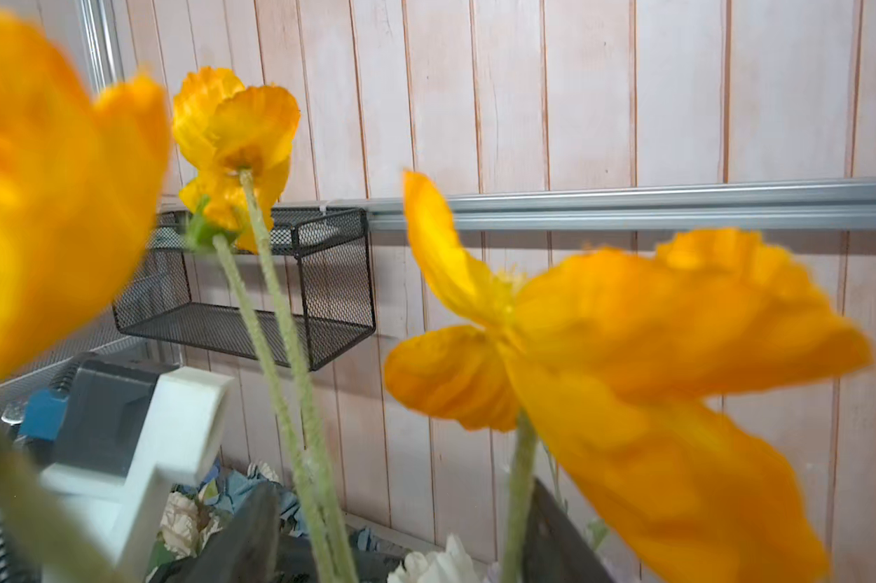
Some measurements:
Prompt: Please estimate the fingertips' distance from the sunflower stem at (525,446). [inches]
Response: 1.2 in

